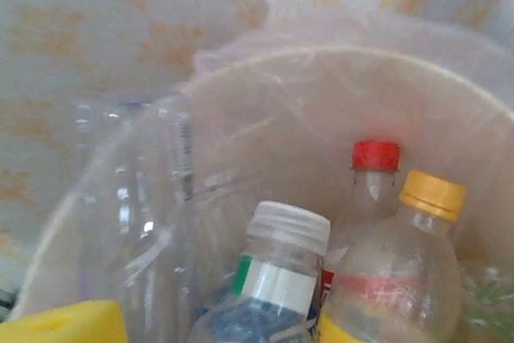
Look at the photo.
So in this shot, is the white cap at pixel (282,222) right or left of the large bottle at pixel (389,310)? left
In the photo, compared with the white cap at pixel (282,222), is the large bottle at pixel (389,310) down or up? down
